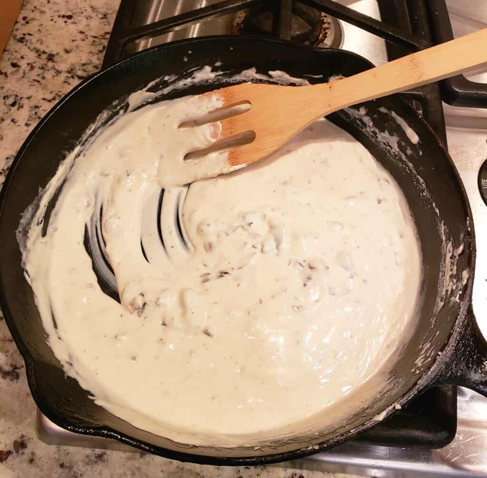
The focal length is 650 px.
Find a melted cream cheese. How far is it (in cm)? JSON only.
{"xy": [234, 280], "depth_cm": 42.5}
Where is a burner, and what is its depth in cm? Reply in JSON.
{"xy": [300, 25], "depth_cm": 48.3}
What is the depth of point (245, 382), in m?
0.402
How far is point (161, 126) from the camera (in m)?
0.467
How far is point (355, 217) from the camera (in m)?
0.453
